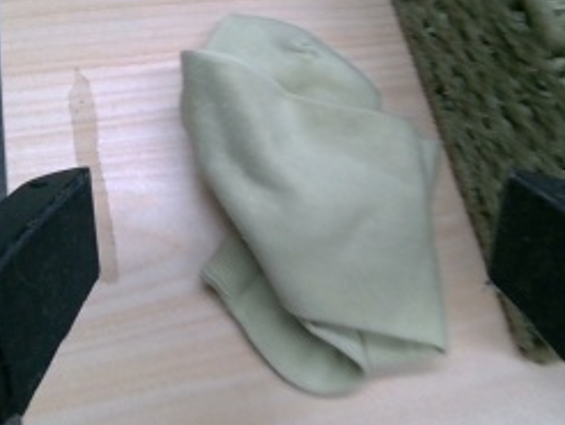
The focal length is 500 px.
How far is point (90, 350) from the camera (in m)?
0.174
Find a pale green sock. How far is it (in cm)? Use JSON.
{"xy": [318, 166], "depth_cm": 17.7}
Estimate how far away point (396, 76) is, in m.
0.224
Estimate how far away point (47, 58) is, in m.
0.209
